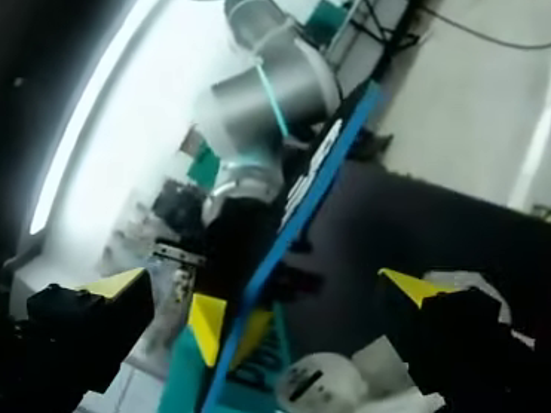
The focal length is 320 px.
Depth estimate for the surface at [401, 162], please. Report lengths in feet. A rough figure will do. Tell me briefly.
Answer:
About 7 ft.
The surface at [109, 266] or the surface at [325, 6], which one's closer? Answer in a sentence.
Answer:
I'd say the surface at [325, 6].
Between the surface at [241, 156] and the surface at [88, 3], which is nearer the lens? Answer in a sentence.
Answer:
The surface at [241, 156] is the nearer one.
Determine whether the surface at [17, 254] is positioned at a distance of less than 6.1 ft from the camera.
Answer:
no
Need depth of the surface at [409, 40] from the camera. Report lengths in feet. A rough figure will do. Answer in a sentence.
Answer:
It's 9 ft away.
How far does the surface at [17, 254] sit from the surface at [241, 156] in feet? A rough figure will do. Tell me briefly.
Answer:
About 13 ft apart.
